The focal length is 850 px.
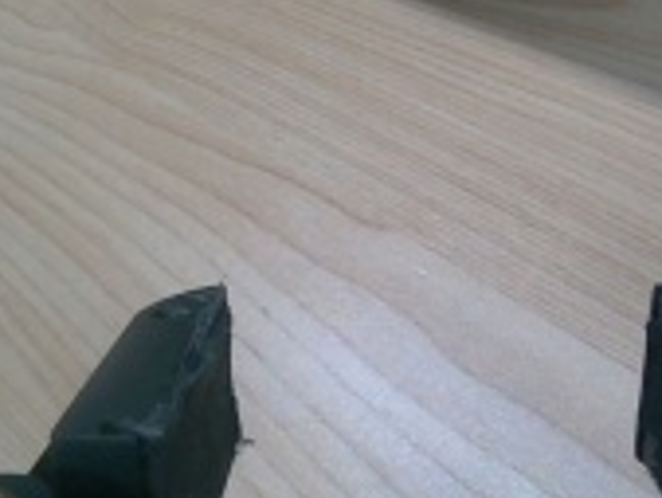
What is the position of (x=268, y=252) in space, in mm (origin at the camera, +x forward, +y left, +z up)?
(210, 15, -1)

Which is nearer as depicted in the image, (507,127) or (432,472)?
(432,472)

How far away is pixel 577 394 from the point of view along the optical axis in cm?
16.6

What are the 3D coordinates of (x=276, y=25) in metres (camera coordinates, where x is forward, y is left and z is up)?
(0.266, 0.016, 0.068)

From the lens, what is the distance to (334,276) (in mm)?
200

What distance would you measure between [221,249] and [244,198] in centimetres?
1.7

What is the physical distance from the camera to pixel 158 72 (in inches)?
10.51

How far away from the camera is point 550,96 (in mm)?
218

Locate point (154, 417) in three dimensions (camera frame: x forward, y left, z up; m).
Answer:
(0.072, 0.015, -0.014)

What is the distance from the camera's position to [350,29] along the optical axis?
25.6 cm

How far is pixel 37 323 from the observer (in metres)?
0.216

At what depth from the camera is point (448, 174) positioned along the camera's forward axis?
21.0cm

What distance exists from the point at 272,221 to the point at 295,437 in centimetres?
6.1

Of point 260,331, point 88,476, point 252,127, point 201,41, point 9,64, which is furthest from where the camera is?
point 9,64

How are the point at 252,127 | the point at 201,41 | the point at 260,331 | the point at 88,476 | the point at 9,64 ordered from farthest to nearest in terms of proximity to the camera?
the point at 9,64 > the point at 201,41 > the point at 252,127 > the point at 260,331 > the point at 88,476

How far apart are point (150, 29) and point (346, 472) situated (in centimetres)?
17.3

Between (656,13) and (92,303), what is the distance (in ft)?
0.541

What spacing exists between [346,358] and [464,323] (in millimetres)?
27

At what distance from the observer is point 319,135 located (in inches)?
9.10

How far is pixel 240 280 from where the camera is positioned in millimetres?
207

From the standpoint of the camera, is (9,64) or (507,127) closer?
(507,127)

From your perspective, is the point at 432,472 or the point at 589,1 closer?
the point at 432,472
